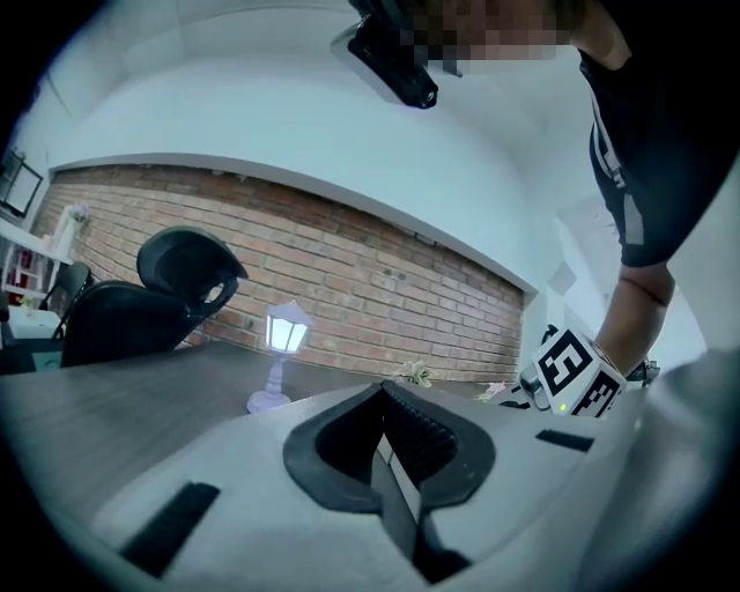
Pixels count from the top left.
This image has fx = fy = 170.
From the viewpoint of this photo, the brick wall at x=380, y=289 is 734 millimetres away.
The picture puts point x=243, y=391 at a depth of 261 millimetres.
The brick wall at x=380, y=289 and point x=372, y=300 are 58 millimetres apart.
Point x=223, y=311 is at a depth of 522 millimetres.
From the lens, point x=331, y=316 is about 652 millimetres away.
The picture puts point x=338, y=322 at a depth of 657 millimetres.
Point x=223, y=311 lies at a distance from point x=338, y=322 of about 436 millimetres.
